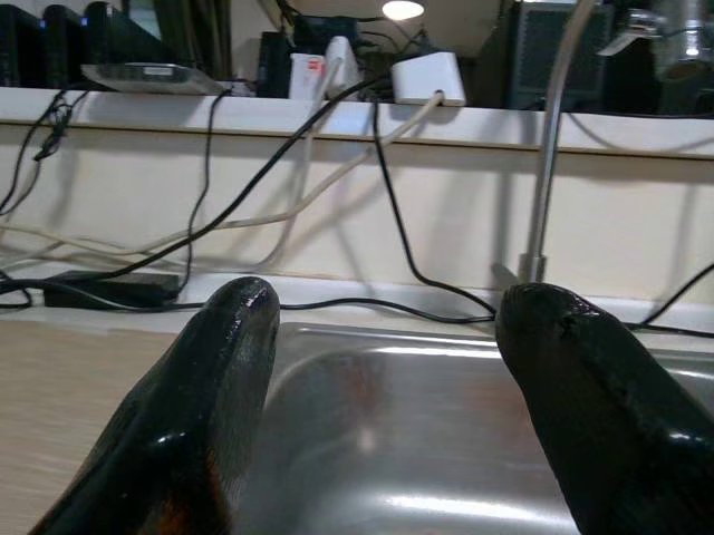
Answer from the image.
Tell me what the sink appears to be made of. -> The sink appears to be made of stainless steel.
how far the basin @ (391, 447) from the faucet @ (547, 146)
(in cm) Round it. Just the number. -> 33
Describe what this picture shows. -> Two dark, glossy gripper fingers point toward a shiny sink beside a light wood-toned surface, with black and white cables running along the pale wall behind and electronic devices on a white ledge above.
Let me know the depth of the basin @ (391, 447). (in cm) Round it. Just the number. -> 43
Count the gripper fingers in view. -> There are two gripper fingers in view.
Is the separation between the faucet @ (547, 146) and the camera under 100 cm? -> Yes.
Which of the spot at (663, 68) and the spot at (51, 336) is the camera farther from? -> spot at (51, 336)
